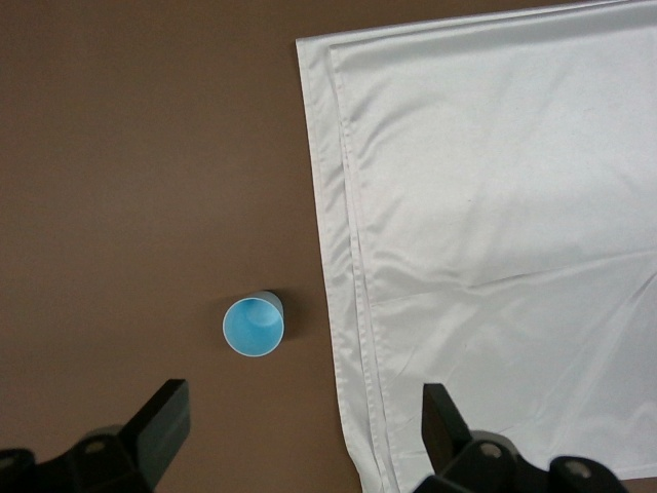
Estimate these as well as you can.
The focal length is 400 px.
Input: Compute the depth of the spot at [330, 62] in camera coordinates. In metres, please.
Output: 0.533
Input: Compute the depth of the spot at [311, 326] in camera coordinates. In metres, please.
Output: 0.582
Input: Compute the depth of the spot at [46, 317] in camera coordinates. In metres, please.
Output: 0.574
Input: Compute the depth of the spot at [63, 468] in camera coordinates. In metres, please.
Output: 0.100
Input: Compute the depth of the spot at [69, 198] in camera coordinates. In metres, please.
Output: 0.553
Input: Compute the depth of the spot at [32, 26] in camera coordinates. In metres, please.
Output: 0.524
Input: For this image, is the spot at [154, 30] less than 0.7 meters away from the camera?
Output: Yes.
